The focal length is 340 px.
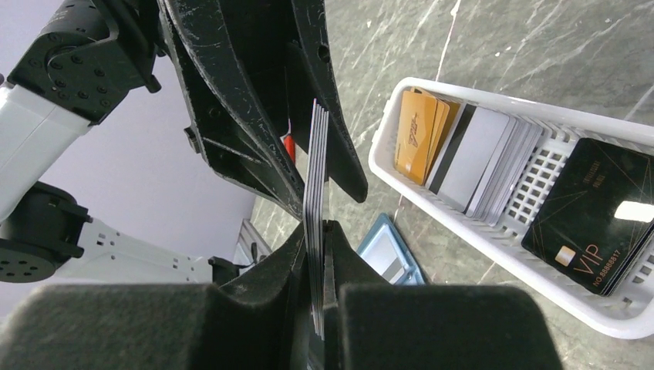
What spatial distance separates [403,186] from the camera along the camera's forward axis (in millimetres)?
322

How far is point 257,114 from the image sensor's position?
0.155 meters

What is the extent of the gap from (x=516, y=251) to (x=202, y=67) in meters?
0.227

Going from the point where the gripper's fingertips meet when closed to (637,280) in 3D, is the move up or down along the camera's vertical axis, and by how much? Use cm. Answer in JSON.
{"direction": "down", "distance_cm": 3.8}

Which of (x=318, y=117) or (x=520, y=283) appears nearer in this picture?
(x=318, y=117)

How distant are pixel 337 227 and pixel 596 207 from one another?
7.06 inches

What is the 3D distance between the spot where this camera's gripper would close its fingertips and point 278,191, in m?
0.039

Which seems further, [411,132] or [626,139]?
[411,132]

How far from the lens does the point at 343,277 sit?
0.269 ft

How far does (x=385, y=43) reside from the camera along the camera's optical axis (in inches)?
18.20

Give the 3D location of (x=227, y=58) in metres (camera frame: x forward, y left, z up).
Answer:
(0.145, 0.046, 0.054)

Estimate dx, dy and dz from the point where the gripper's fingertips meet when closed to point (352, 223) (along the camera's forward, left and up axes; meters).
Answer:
(0.307, -0.033, -0.035)

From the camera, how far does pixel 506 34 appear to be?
0.301 m

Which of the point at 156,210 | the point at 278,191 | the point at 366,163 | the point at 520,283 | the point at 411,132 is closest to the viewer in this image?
the point at 278,191

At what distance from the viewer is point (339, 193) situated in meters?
0.499

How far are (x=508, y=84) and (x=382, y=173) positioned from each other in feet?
0.467

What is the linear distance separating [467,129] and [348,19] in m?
0.379

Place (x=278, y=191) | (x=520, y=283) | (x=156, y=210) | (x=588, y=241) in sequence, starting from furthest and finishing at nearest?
(x=156, y=210)
(x=520, y=283)
(x=588, y=241)
(x=278, y=191)

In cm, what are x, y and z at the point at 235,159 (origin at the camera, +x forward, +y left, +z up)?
(20.0, 5.8, 1.4)

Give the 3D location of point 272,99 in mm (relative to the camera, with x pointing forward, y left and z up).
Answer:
(199, 36, 50)

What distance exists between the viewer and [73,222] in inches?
15.62

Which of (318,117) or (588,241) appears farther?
(588,241)

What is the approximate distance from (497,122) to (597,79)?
0.069m

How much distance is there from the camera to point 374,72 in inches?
18.72

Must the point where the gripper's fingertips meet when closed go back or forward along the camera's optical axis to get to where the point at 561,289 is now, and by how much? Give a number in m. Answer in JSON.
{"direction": "forward", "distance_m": 0.044}

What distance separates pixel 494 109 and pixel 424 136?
0.073 m

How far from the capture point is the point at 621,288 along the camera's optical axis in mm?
196
